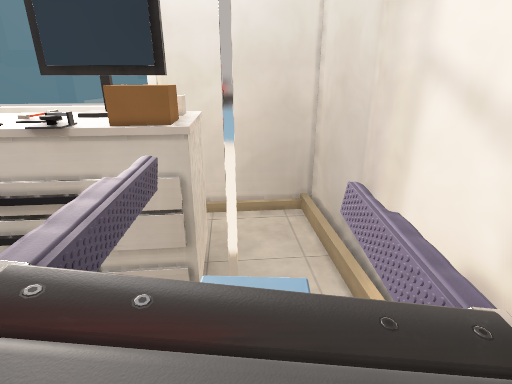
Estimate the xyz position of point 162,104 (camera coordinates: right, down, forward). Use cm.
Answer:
(-33.7, -31.5, 108.6)

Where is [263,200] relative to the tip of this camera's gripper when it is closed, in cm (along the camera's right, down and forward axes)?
(6.6, 7.6, 233.7)

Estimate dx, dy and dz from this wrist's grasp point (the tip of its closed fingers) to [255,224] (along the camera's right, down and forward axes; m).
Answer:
(-0.002, 0.252, 2.089)

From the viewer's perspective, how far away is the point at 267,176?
2512mm

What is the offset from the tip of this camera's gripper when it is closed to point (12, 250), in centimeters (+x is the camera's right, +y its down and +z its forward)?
(-7.4, 2.3, -11.4)

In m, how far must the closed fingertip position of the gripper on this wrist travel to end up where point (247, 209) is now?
2.329

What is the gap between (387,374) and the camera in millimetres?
60

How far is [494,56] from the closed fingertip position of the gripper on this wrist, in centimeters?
92.5

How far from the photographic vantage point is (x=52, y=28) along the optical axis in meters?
1.268

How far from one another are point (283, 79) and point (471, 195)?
1678mm

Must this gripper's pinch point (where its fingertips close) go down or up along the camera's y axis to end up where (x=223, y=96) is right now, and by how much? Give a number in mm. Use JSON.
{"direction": "up", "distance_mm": 242}

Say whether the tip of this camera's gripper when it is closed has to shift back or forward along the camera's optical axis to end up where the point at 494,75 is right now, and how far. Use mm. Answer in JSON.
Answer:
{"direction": "forward", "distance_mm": 584}

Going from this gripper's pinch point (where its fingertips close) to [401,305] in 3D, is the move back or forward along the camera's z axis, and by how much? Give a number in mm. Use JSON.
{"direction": "back", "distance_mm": 129}

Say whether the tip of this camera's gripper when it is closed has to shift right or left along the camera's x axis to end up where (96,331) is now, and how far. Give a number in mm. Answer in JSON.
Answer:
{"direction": "left", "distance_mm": 29}

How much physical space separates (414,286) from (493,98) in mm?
926

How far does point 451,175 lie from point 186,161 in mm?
907

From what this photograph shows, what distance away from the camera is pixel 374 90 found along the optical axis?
1437 mm

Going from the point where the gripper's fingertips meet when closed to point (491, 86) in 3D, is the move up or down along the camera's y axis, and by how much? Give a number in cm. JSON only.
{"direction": "up", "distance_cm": 27.6}

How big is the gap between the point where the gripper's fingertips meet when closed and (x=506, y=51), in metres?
0.905

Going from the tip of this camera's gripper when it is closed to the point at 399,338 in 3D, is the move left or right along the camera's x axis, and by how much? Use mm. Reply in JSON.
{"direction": "right", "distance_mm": 35}
